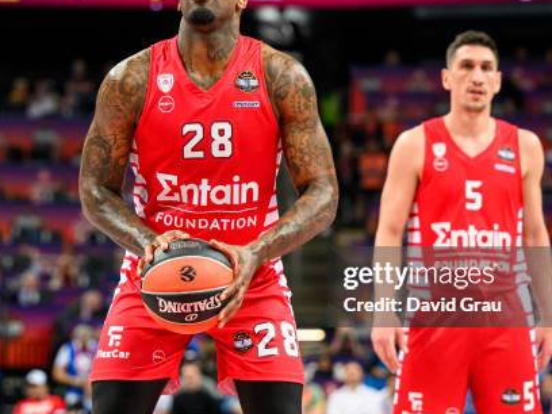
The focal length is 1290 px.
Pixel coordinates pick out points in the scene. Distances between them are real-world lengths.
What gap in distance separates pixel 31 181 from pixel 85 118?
5.03 ft

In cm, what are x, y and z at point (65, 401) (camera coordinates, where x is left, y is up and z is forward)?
(207, -191, 1270)

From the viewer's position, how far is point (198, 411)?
468 inches

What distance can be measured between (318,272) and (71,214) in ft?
12.5

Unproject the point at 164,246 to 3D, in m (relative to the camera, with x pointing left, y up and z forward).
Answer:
(0.41, -0.15, 4.71)

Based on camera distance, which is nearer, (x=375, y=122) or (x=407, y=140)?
(x=407, y=140)

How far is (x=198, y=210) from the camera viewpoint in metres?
5.20

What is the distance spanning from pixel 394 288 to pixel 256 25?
18073mm

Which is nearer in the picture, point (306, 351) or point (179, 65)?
point (179, 65)

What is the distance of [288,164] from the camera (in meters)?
5.29

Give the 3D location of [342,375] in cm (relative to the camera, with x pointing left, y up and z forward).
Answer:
(-66, -167, 1283)

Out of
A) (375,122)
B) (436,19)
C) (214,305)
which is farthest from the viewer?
(436,19)

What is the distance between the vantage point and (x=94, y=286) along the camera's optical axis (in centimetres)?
1627

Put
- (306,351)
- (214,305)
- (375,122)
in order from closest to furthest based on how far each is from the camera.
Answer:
1. (214,305)
2. (306,351)
3. (375,122)

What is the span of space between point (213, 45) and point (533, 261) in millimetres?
2037

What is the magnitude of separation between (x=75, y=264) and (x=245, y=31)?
8182mm

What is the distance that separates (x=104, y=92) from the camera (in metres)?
5.21

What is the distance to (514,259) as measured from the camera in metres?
6.18

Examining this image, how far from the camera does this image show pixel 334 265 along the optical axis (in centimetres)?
839

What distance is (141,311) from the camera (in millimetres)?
5159

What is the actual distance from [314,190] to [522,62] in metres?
16.7

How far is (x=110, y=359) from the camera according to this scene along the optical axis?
509 cm

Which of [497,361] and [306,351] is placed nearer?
[497,361]
